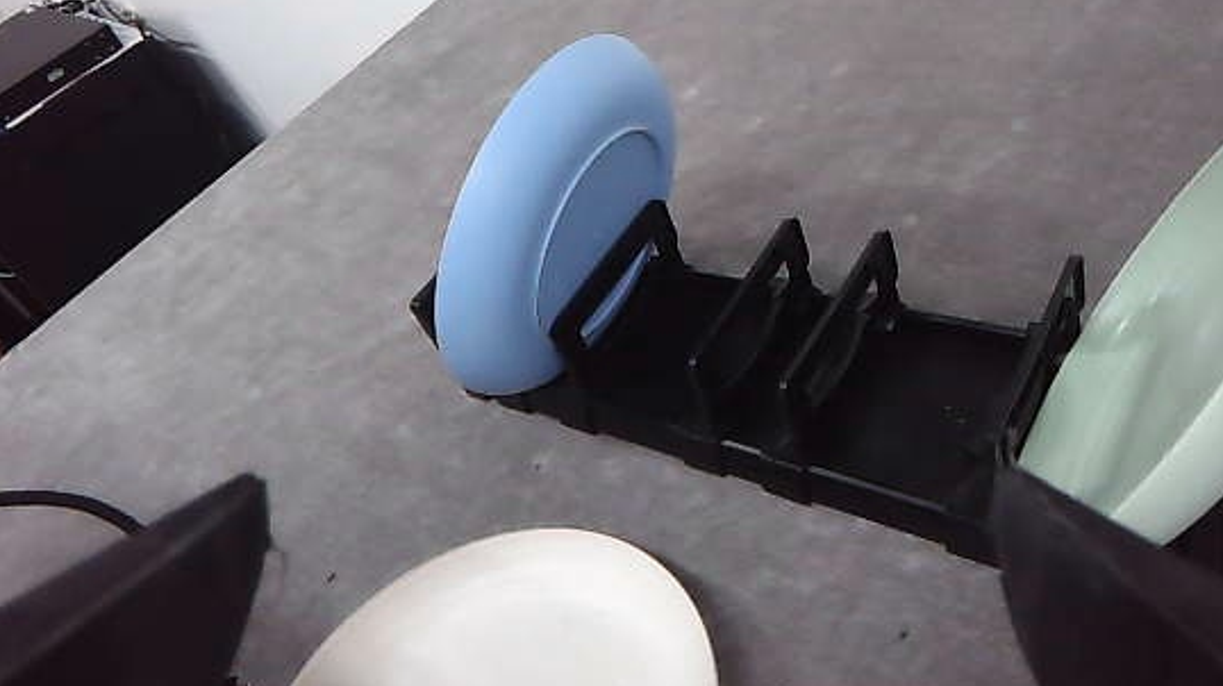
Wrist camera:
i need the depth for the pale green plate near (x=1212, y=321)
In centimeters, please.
About 41.0 centimeters
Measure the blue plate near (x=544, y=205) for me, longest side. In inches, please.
About 7.3 inches
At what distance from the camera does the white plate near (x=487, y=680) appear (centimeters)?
About 46.7 centimeters
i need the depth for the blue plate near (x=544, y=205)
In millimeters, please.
About 468 millimeters
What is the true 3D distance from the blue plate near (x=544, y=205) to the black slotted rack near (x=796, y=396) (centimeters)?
About 14.2 centimeters
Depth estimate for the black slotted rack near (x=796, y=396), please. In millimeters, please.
About 450 millimeters
